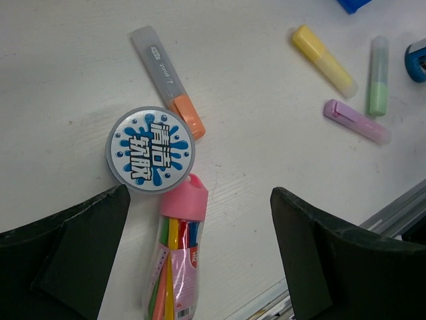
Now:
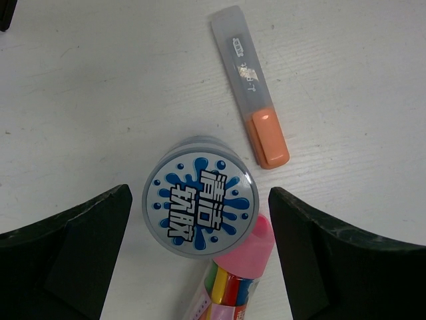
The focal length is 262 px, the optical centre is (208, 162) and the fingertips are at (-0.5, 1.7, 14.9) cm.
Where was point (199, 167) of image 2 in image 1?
[148, 120]
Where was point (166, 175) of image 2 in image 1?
[124, 128]
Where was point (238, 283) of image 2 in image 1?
[188, 226]
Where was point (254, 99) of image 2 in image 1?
[173, 89]
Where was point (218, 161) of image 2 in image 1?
[161, 115]
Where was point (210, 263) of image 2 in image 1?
[162, 220]
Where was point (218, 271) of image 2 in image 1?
[170, 221]
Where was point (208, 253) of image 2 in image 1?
[165, 187]
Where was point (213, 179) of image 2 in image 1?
[160, 129]
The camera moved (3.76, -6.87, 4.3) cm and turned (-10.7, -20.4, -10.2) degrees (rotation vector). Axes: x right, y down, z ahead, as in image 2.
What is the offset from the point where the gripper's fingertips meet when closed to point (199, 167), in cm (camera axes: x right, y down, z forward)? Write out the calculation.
In image 1: (148, 120)
Lens distortion: small
Corrected for the turn = (148, 120) rotated by (10.7, 20.4, 10.2) degrees = (255, 66)
Parallax in y = 66 − 167 = -101 px
Pixels from centre = 66 − 162 = -96 px
Depth = (focal length × move down − pixels from centre × move ahead) / parallax = (262 × (-6.87) − (-96) × 4.3) / (-101) = (-1799.94 − (-412.8)) / (-101) = -1387.14 / (-101) = 13.7 cm
Right of the camera = (x − centre x) × depth / focal length = (199 − 208) × 13.7 / 262 = -0.5 cm
Down from the camera = (y − centre y) × depth / focal length = (167 − 162) × 13.7 / 262 = 0.3 cm
From the fingertips = (right, down, depth) − fingertips = (-0.5, 0.3, 13.7) − (-0.5, 1.7, 14.9) = (0.0, -1.4, -1.2) cm
Between the fingers? maybe
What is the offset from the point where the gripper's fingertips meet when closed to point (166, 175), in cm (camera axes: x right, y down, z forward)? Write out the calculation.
In image 1: (124, 128)
Lens distortion: small
Corrected for the turn = (124, 128) rotated by (10.7, 20.4, 10.2) degrees = (230, 73)
Parallax in y = 73 − 175 = -102 px
Pixels from centre = 73 − 162 = -89 px
Depth = (focal length × move down − pixels from centre × move ahead) / parallax = (262 × (-6.87) − (-89) × 4.3) / (-102) = (-1799.94 − (-382.7)) / (-102) = -1417.24 / (-102) = 13.9 cm
Right of the camera = (x − centre x) × depth / focal length = (166 − 208) × 13.9 / 262 = -2.2 cm
Down from the camera = (y − centre y) × depth / focal length = (175 − 162) × 13.9 / 262 = 0.7 cm
From the fingertips = (right, down, depth) − fingertips = (-2.2, 0.7, 13.9) − (-0.5, 1.7, 14.9) = (-1.7, -1.0, -1.0) cm
Between the fingers? maybe
